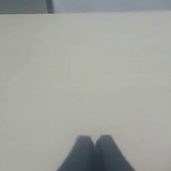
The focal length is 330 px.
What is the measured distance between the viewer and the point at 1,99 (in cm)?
44.8

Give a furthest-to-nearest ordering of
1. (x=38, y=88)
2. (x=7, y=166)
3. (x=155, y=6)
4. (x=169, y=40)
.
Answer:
1. (x=155, y=6)
2. (x=169, y=40)
3. (x=38, y=88)
4. (x=7, y=166)

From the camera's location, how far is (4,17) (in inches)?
26.21

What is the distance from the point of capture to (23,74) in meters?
0.494

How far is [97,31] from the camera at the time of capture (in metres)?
0.589

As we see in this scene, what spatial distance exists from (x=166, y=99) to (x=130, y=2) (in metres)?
0.417

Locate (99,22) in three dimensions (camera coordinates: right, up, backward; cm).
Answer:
(2.6, 11.8, -61.5)

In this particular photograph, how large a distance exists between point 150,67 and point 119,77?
0.052 meters

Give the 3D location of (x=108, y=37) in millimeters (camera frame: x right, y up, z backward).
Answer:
(41, 84, -568)

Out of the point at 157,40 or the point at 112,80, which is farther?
the point at 157,40

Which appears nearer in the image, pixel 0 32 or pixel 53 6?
pixel 0 32

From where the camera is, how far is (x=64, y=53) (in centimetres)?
53.4

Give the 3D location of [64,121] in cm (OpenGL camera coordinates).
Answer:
(-2.5, -4.4, -40.4)

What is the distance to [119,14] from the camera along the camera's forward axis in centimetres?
63.8

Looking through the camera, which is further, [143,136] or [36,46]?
[36,46]

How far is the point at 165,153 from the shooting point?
35.0 centimetres

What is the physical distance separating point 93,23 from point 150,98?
242 mm

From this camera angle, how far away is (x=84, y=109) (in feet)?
1.370

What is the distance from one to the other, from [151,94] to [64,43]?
19.7cm

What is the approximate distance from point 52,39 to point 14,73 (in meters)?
0.112

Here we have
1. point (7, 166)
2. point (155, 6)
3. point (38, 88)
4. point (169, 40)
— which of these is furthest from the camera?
point (155, 6)

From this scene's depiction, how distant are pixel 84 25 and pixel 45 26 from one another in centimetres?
7.3

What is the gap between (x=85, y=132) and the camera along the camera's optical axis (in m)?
0.386
